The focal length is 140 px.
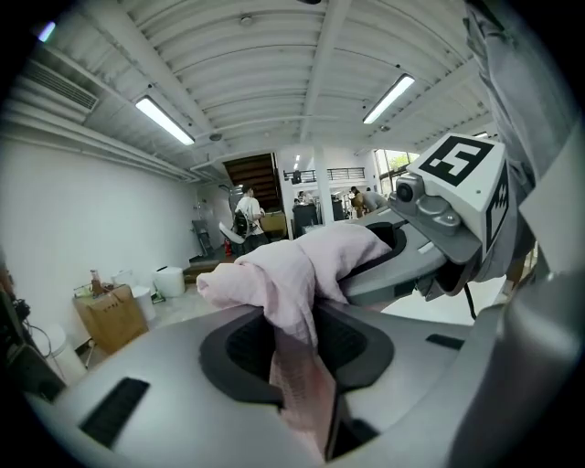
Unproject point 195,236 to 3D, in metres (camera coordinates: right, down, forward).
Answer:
(-2.863, 0.088, 3.539)

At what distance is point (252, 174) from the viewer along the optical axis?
3711 millimetres

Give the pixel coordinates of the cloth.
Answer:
(294, 275)

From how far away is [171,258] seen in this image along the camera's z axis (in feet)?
8.090

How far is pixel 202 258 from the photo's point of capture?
3.414 meters

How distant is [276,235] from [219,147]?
7.334 ft

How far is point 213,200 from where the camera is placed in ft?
15.092

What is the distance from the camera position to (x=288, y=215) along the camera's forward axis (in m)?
3.383

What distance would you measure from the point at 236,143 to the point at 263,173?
120.6cm

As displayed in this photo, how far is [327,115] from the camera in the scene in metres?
2.027

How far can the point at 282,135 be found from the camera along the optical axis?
9.012 ft

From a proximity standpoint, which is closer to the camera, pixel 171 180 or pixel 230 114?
pixel 230 114

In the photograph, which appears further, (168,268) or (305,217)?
(305,217)

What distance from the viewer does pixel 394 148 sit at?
3.134 m

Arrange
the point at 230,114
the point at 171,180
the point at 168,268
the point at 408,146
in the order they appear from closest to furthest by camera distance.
the point at 230,114 < the point at 168,268 < the point at 171,180 < the point at 408,146

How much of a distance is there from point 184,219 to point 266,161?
8.894 feet

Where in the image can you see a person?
(247,212)

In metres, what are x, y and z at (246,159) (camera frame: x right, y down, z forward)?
(-1.229, -1.930, 3.258)

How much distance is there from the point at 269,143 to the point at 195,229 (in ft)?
9.887
